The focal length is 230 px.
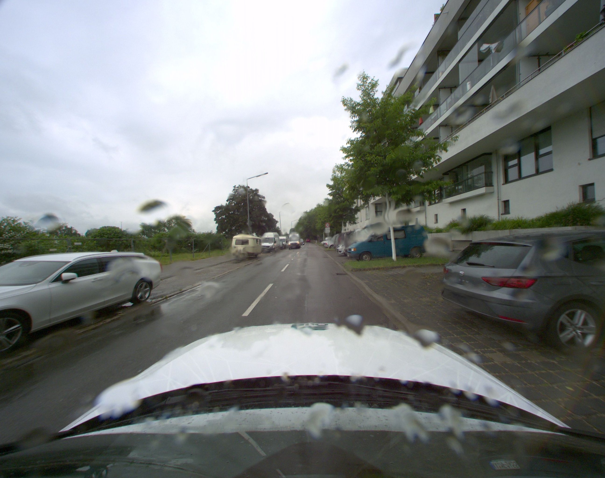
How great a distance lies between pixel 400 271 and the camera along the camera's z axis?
8.96 metres

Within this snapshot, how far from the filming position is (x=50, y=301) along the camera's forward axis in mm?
4115

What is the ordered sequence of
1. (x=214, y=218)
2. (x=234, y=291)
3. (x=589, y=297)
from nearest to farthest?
(x=589, y=297) < (x=234, y=291) < (x=214, y=218)

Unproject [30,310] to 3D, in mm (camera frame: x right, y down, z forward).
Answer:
(-4665, 1212, 3820)

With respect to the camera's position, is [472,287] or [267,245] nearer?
[472,287]

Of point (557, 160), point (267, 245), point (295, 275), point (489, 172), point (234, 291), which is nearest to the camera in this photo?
point (234, 291)

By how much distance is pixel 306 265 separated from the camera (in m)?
12.3

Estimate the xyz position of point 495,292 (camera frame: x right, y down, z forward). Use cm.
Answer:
(254, 72, 304)

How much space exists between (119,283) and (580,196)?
59.5ft

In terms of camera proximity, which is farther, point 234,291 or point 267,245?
point 267,245

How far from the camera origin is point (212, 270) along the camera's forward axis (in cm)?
1306

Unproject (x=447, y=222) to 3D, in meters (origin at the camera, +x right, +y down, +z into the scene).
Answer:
(12.67, -1.39, 20.35)

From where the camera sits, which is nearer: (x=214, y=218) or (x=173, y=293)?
(x=173, y=293)

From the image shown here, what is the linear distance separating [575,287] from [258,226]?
59874 mm

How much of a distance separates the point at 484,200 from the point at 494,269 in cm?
1658

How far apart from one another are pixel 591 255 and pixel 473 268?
1.34m

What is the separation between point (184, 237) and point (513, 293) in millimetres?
36799

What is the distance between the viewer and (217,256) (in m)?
23.3

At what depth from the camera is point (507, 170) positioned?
47.0ft

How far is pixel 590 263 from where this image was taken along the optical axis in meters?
2.84

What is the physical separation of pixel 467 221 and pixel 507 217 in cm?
215

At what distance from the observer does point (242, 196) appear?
62.8m

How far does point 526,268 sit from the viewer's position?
2844mm
